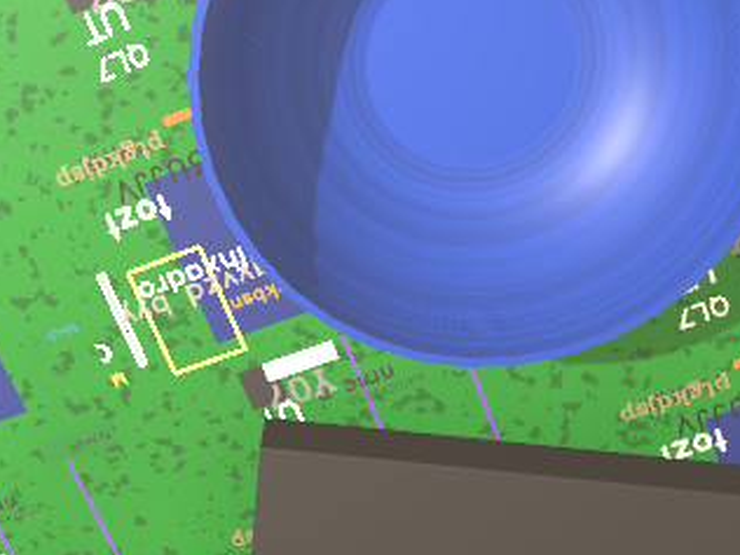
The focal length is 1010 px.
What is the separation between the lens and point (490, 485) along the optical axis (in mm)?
364

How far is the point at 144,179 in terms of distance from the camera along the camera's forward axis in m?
0.348

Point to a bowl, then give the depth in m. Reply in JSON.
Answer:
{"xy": [495, 62], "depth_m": 0.331}

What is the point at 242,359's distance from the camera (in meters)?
0.372

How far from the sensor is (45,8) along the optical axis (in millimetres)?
327

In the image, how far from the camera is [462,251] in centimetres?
34.1

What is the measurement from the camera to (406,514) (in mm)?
367

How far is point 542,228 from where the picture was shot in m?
0.341
